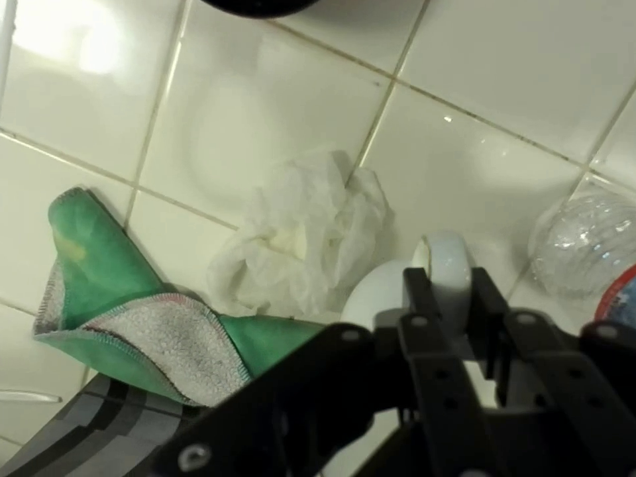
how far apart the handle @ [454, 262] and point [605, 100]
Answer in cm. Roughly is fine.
approx. 14 centimeters
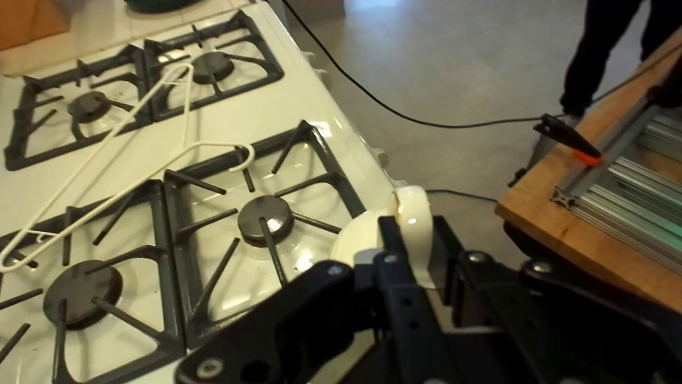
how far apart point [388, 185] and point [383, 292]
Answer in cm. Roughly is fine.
approx. 40 centimeters
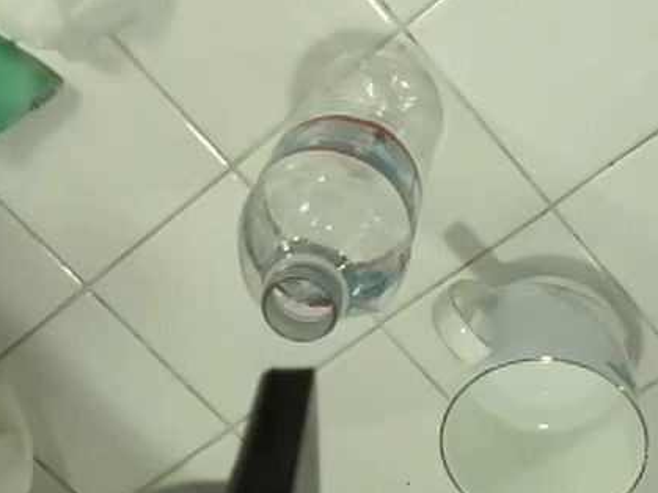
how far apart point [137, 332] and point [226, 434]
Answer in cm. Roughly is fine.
approx. 8 centimeters
